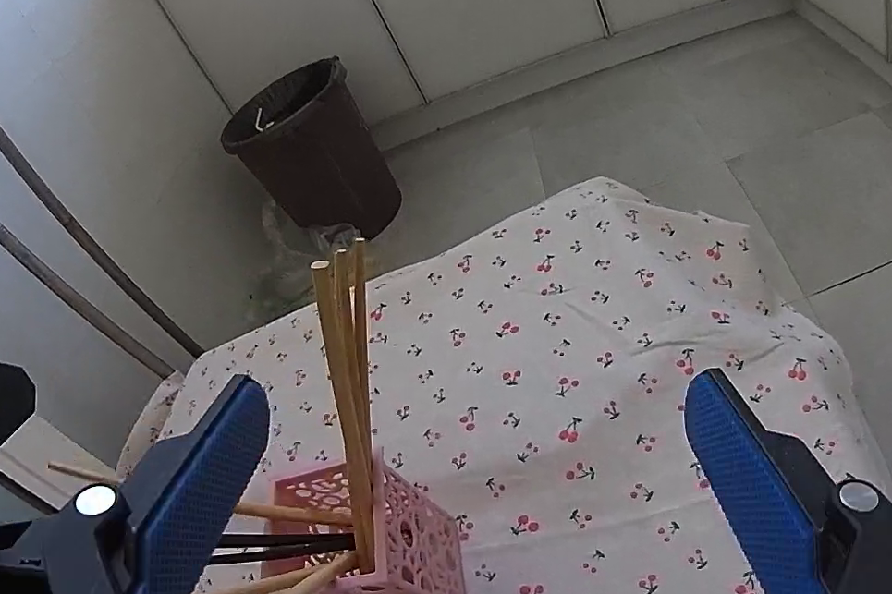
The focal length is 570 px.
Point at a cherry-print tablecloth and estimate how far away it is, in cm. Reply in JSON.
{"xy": [581, 358], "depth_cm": 37.6}
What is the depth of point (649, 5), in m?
1.048
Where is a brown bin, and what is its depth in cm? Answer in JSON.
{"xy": [313, 146], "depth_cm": 90.6}
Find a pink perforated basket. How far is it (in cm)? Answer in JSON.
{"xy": [397, 552], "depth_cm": 24.4}
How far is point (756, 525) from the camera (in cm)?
7.7
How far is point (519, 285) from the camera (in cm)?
45.0
